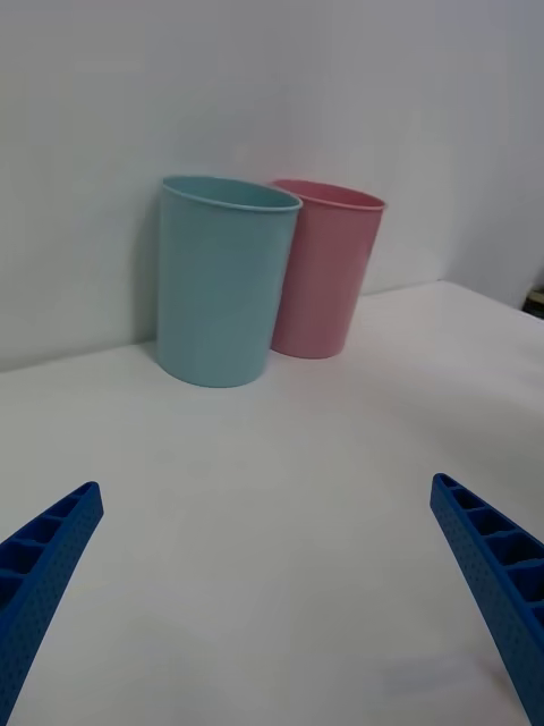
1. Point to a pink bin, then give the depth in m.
x=326, y=267, 0.59 m
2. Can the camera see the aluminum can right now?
no
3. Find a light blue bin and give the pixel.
x=223, y=281
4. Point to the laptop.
I can't answer that: there isn't a laptop in the photo.
